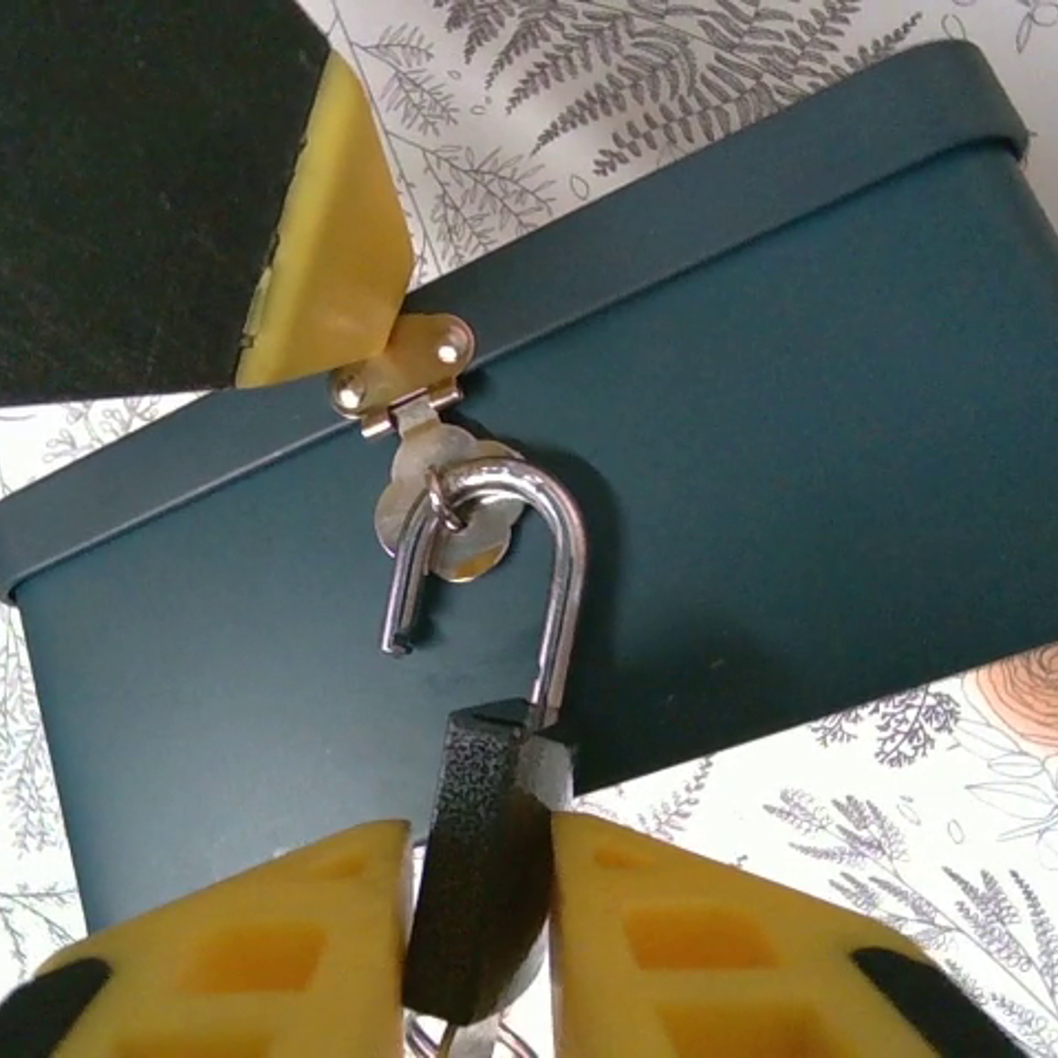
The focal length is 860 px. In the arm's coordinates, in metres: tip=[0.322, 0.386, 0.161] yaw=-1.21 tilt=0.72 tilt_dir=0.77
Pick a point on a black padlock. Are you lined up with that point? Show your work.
Black padlock: at (486, 772)
Going straight down, the gripper lands at: (475, 856)
Gap right in the image ~ 0.006 m
Gap up in the image ~ 0.010 m
Image right, in the arm's axes = (cos(yaw), sin(yaw)) = (cos(-1.21), sin(-1.21)) = (0.353, -0.936)
Image up, in the arm's axes = (-sin(yaw), cos(yaw)) = (0.936, 0.353)
Move = gap right * image right + gap up * image up = 0.006 * (0.353, -0.936) + 0.010 * (0.936, 0.353) = (0.011, -0.002) m
Goal = tip + move = (0.322, 0.386) + (0.011, -0.002) = (0.333, 0.384) m
Length of the move = sqrt(0.011**2 + (-0.002)**2) = 0.011 m
Lined up (within 0.02 m)? 0.011 < 0.02, so yes
